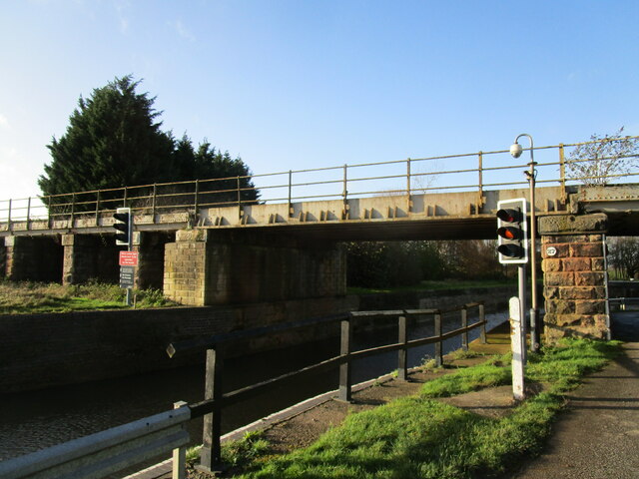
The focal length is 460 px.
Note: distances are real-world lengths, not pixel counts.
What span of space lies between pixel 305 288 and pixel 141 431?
17.7 metres

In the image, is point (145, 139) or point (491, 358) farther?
point (145, 139)

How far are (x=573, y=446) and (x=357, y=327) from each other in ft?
63.5

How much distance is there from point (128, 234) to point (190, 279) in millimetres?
3143

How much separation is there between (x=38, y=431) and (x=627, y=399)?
9.49m

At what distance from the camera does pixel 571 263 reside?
32.5ft

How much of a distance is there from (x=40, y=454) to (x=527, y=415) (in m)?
4.31

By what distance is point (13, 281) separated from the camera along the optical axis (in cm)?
1991

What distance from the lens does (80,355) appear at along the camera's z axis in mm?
11680

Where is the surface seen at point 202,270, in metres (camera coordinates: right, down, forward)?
(-3.97, 1.07, 15.55)

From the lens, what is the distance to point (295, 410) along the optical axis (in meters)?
5.15

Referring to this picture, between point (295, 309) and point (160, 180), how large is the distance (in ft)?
54.9

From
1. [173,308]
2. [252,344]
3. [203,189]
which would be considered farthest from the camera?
[203,189]

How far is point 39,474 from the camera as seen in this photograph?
2.00m

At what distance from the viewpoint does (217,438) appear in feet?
11.9

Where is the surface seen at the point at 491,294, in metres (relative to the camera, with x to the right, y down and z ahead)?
(14.52, 4.67, 38.72)

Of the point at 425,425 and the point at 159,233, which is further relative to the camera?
the point at 159,233

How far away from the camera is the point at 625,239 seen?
48.9m

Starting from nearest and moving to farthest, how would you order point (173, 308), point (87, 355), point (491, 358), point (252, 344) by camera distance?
point (491, 358), point (87, 355), point (173, 308), point (252, 344)

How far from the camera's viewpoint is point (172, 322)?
45.7 ft

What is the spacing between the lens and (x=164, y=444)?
2.72 meters

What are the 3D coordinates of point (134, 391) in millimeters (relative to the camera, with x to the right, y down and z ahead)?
(-4582, 3767, 11359)

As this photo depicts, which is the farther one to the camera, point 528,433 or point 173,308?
point 173,308
